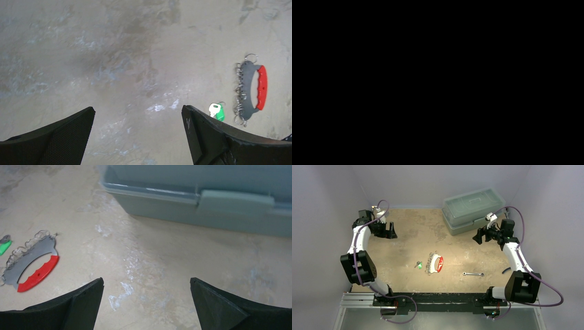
1. quick check: the green key at (218, 112) left or right of the tool tip
Tell me briefly.
Should be right.
